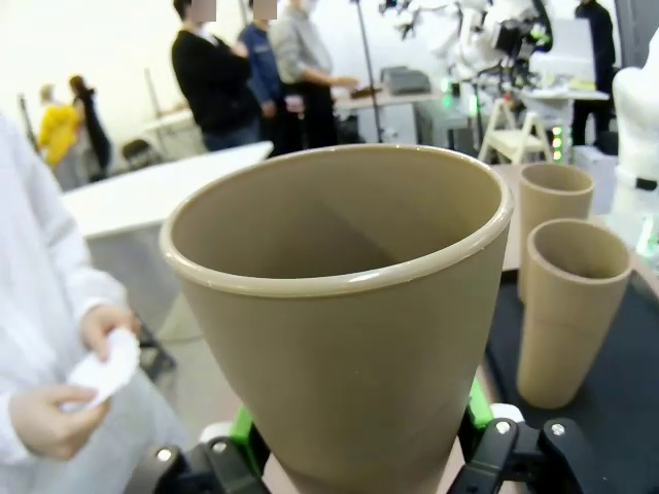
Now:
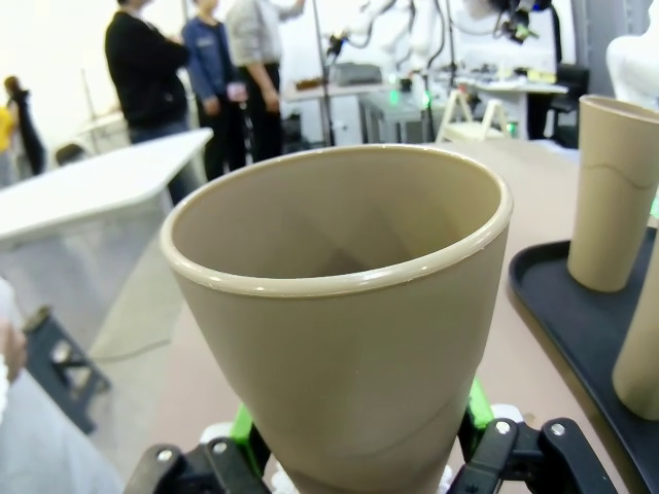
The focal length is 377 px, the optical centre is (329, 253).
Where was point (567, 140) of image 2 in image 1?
[608, 146]
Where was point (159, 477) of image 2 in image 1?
on the gripper
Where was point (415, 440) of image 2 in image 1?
on the gripper
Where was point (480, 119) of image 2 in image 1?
[521, 128]
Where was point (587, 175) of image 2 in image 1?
[521, 229]
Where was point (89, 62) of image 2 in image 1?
[151, 65]
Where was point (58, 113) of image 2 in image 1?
[123, 113]
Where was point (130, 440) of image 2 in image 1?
[190, 413]
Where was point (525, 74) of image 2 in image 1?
[567, 82]
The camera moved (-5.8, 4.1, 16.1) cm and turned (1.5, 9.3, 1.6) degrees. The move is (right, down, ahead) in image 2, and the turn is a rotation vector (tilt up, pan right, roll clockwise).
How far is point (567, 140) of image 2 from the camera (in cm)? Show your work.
Match in image 1: (608, 146)
Lens distortion: too large to triangulate
Depth by eye ~ 188.6 cm
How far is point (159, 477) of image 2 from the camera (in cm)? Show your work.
Match in image 1: it moves with the camera, so can't triangulate
Depth by eye ~ 7.7 cm
